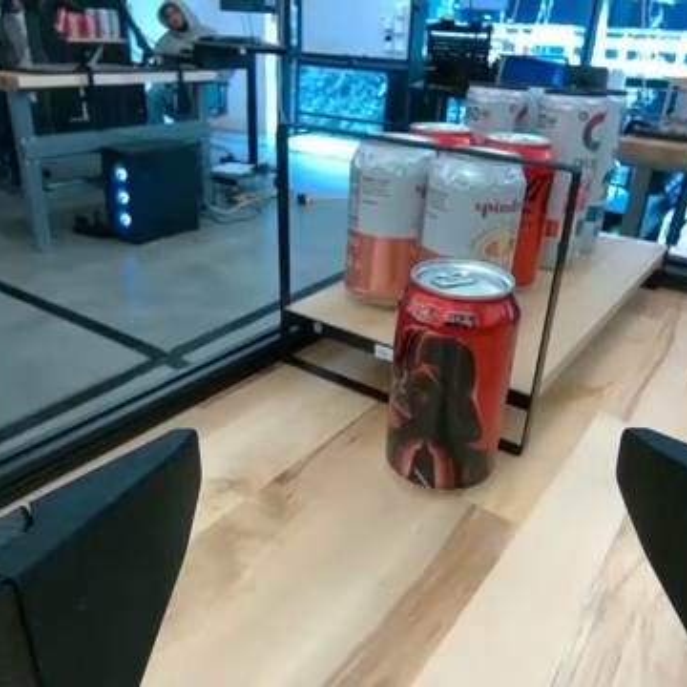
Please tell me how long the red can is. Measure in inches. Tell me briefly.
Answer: I'd put the red can at 5.0 inches.
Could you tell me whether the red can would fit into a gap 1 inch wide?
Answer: no
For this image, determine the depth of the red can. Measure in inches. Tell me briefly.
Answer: Maybe 12.3 inches.
